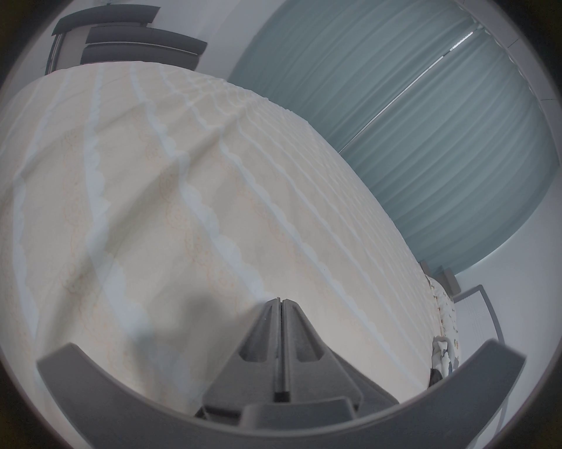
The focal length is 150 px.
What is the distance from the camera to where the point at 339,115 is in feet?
3.484

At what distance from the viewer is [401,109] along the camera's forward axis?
0.791m

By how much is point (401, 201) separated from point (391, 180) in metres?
0.204

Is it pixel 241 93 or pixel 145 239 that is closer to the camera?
pixel 145 239

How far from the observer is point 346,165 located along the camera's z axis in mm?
819

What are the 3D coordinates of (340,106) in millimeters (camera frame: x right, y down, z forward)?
(505, -989, 1022)

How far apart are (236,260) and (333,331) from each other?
114 mm

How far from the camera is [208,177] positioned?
0.131 m

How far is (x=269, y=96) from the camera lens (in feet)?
4.153

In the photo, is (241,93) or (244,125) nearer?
(244,125)

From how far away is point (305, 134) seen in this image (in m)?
0.569

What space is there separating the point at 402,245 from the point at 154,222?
36.97 inches

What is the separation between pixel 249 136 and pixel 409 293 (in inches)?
23.38

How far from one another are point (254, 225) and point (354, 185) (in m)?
0.591

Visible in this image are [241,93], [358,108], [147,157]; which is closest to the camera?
[147,157]

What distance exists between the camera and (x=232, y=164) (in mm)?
164

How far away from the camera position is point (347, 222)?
28.7 cm

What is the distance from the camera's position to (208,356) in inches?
2.46

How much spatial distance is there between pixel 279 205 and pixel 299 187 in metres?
0.076

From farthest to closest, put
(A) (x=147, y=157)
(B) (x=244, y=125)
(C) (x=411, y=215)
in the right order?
(C) (x=411, y=215)
(B) (x=244, y=125)
(A) (x=147, y=157)

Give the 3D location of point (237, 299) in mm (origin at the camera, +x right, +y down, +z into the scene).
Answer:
(-29, 50, 93)

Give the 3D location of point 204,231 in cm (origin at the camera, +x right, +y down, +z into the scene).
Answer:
(-5.5, 0.5, 10.3)

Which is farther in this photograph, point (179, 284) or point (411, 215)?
point (411, 215)
